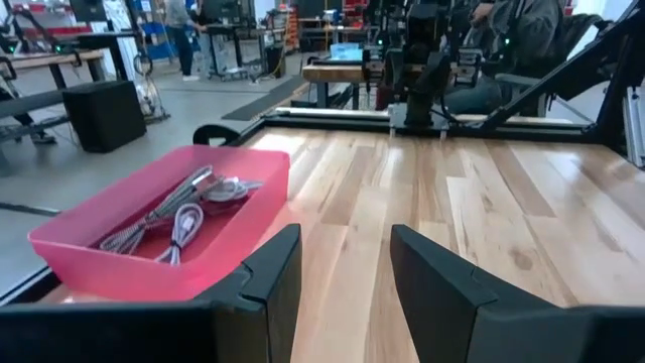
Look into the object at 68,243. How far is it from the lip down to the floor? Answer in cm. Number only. 5.6
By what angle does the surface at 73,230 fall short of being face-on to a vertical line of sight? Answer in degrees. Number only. 87
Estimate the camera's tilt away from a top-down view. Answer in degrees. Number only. 64
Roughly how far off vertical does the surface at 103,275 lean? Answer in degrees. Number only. 4
